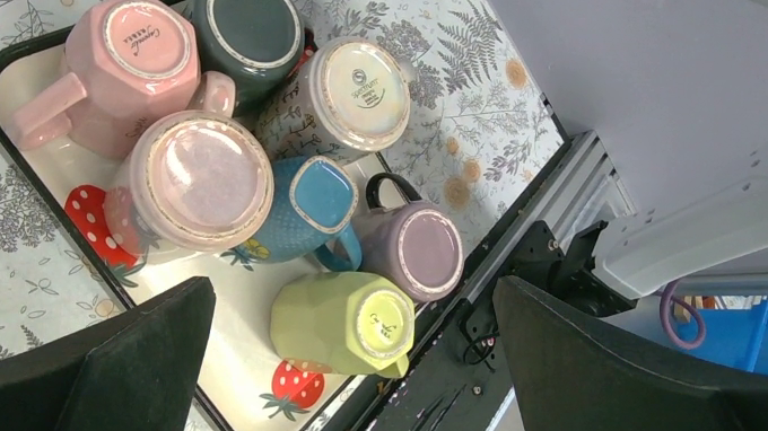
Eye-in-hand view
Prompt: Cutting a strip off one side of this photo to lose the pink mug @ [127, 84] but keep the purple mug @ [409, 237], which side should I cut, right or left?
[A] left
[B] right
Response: A

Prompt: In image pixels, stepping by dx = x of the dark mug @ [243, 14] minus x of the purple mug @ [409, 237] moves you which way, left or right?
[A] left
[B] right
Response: A

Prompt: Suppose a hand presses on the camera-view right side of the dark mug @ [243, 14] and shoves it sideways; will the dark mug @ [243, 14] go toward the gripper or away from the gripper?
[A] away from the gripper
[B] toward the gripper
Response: A

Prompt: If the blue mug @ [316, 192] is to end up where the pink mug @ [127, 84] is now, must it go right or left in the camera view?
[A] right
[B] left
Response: B

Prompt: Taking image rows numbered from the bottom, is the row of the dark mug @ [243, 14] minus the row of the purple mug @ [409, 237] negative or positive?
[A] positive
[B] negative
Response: A

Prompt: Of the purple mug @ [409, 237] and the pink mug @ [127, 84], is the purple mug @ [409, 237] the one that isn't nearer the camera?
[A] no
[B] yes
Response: B

